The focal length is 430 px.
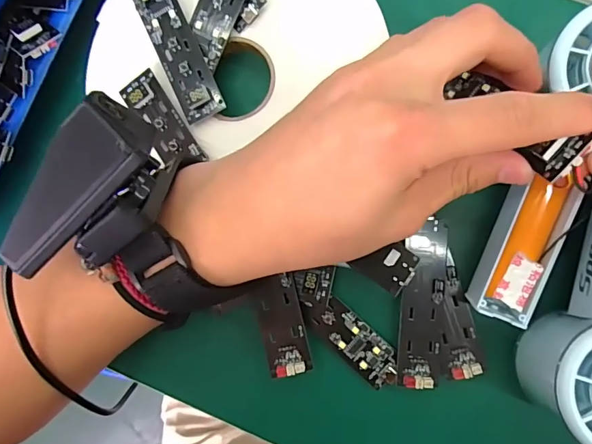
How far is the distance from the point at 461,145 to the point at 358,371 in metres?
0.15

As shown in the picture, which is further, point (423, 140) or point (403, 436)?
point (403, 436)

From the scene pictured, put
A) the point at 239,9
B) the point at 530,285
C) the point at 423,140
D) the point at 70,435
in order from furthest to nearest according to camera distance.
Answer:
the point at 70,435 → the point at 239,9 → the point at 530,285 → the point at 423,140

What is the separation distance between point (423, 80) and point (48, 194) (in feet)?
0.47

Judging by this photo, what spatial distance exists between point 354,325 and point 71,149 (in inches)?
6.55

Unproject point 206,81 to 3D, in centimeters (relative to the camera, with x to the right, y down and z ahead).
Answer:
(-4.9, -7.8, 23.7)

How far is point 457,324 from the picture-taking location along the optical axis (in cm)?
23.5

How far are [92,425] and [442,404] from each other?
123.2cm

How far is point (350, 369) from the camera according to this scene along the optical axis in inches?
9.65

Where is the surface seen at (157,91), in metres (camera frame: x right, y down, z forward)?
(-0.076, -0.073, 0.239)

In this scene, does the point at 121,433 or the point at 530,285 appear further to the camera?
the point at 121,433

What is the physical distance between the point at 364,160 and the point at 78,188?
102 millimetres

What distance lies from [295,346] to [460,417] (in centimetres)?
9.8

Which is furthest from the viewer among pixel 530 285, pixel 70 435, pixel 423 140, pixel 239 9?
pixel 70 435

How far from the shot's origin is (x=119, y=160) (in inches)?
5.93

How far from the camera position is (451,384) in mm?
234

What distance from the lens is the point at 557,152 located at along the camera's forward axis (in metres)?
0.16

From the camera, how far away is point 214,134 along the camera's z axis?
24.1 cm

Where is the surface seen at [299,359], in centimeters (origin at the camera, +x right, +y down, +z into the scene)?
(0.2, 7.4, 23.5)

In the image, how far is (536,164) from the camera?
0.17 m

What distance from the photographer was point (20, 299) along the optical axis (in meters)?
0.19

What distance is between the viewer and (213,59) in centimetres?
23.7

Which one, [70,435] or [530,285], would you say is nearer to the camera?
[530,285]
